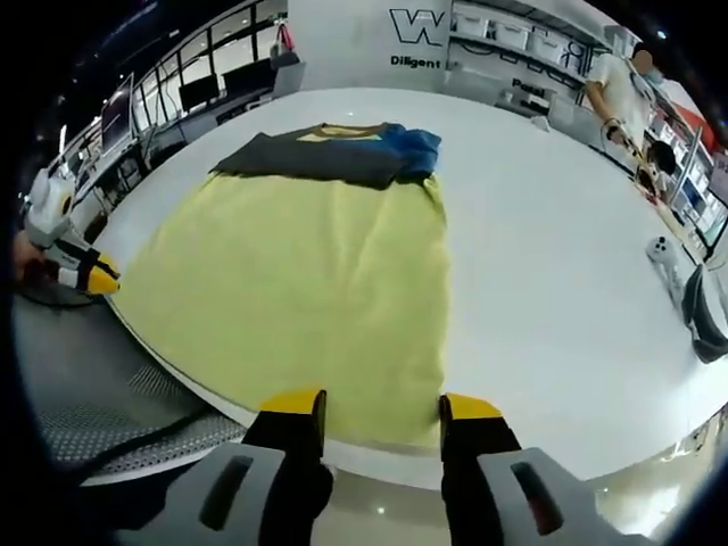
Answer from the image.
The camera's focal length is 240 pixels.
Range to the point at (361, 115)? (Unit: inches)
About 17.5 inches.
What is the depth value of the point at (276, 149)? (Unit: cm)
About 31.4 centimeters.
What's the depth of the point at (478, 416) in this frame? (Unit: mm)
About 80 millimeters.
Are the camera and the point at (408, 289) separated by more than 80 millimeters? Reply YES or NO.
YES.
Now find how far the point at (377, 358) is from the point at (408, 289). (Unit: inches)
About 2.1 inches.
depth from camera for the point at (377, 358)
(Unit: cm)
About 13.3 centimeters.
